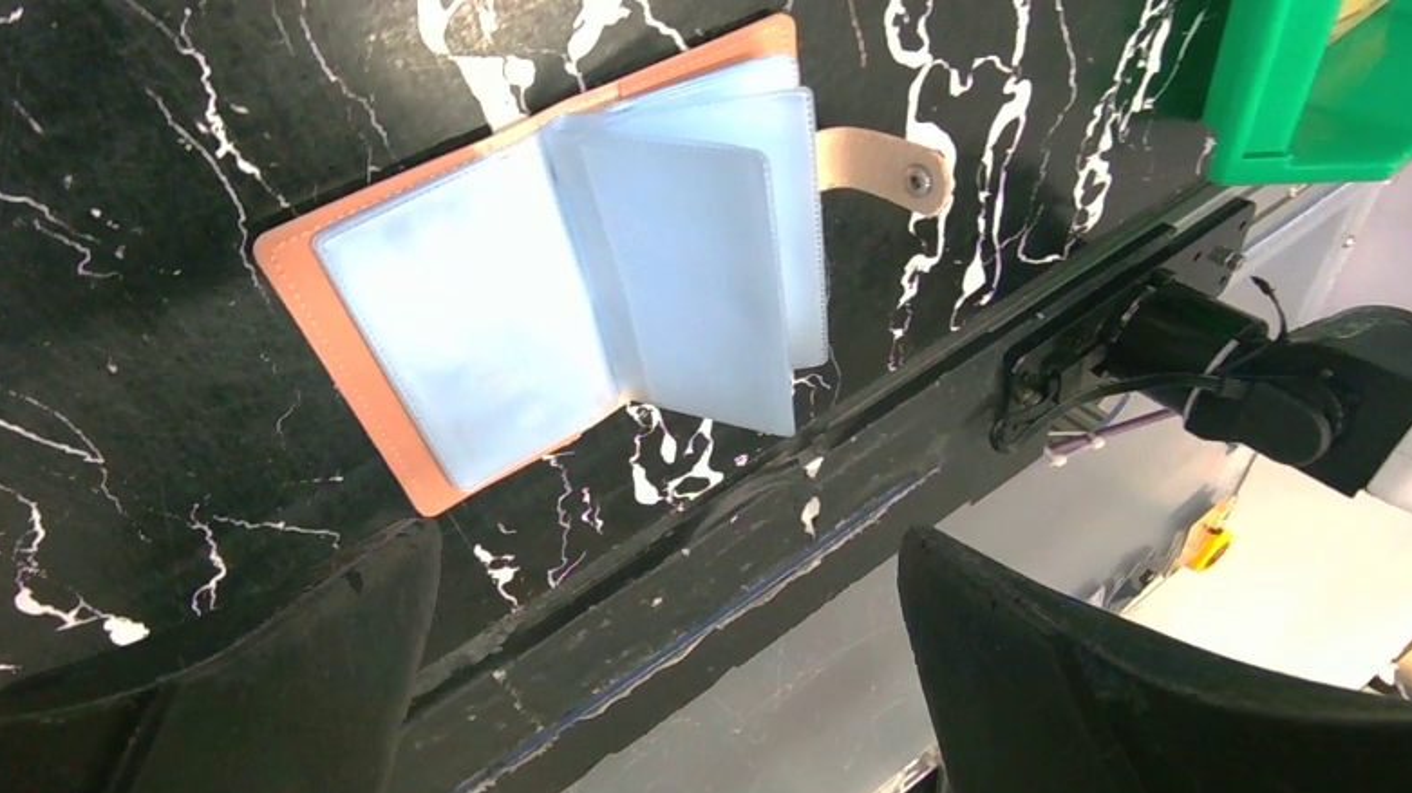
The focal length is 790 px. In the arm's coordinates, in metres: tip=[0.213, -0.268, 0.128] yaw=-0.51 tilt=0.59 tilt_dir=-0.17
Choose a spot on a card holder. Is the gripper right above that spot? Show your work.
Card holder: at (469, 345)
Spot straight below the gripper: (471, 309)
Gap right in the picture ≈ -0.002 m
Gap up in the picture ≈ -0.011 m
Picture right, in the arm's axes = (cos(yaw), sin(yaw)) = (cos(-0.51), sin(-0.51)) = (0.873, -0.488)
Picture up, in the arm's axes = (-sin(yaw), cos(yaw)) = (0.488, 0.873)
Move = gap right × picture right + gap up × picture up = -0.002 × (0.873, -0.488) + (-0.011) × (0.488, 0.873) = (-0.007, -0.009) m
Target = tip + move = (0.213, -0.268) + (-0.007, -0.009) = (0.206, -0.277) m
Length of the move = √((-0.007)² + (-0.009)²) = 0.011 m
Lined up (within 0.02 m)? 0.011 < 0.02, so yes
